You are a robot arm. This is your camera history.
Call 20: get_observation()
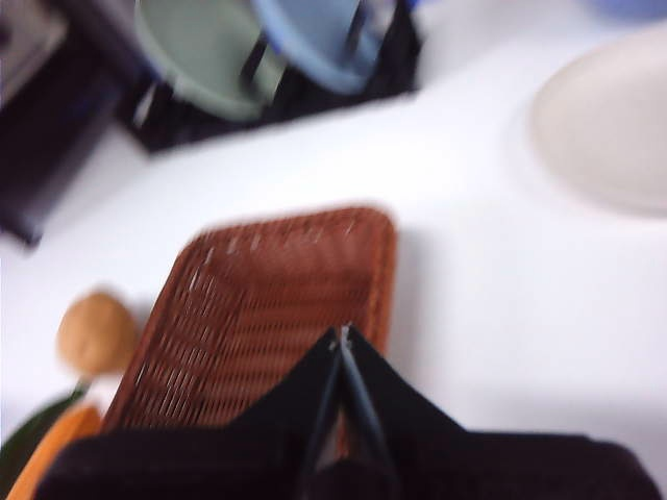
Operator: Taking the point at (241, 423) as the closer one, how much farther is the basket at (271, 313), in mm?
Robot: 312
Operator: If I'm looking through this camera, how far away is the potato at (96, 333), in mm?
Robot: 383
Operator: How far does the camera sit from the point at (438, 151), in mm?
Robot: 457
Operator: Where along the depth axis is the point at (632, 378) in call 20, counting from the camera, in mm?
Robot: 273
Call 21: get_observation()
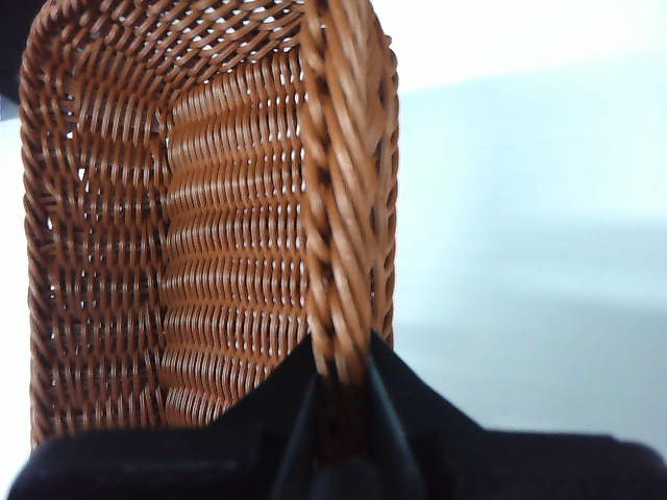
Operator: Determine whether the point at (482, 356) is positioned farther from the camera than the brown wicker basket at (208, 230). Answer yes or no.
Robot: Yes
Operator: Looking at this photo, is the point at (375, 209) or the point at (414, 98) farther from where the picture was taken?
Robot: point at (414, 98)
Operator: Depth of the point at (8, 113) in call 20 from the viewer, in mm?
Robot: 644
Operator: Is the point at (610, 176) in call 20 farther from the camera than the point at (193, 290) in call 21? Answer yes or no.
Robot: Yes
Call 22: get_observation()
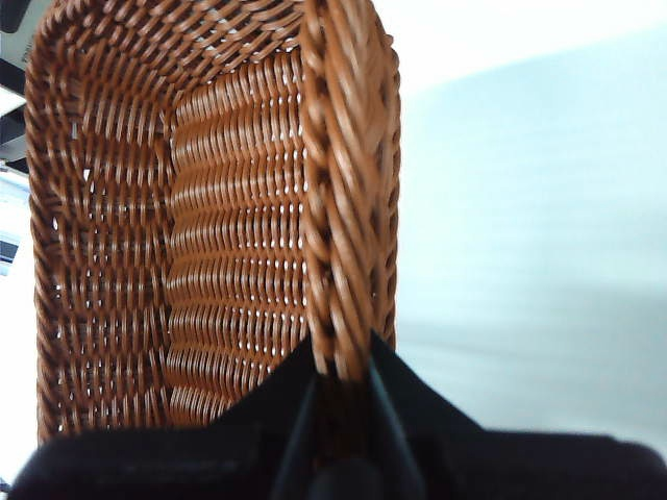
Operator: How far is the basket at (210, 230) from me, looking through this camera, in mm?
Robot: 229
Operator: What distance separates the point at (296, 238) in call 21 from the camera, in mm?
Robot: 197
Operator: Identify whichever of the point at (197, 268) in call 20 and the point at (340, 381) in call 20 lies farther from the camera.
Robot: point at (197, 268) in call 20
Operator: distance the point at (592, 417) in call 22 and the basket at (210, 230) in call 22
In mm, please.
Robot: 214
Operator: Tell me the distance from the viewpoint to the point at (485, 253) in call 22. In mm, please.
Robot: 307
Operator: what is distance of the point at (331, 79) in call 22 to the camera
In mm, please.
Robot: 107
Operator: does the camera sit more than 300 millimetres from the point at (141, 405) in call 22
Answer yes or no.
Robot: No
